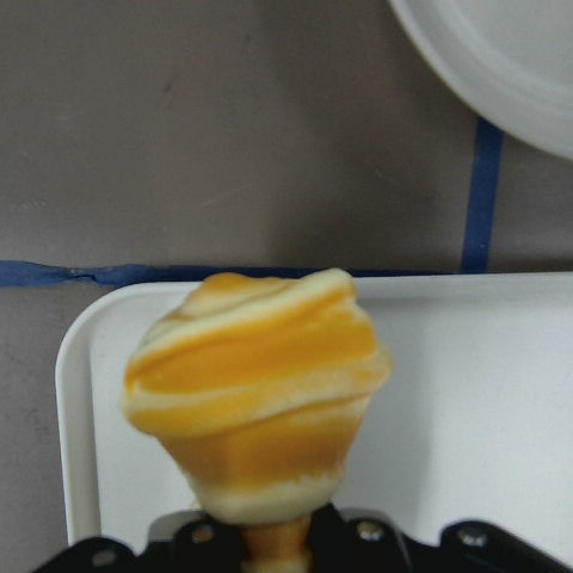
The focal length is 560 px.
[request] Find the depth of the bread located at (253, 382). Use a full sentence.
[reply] The distance from the camera to the bread located at (253, 382) is 119 mm.
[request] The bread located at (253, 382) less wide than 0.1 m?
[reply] yes
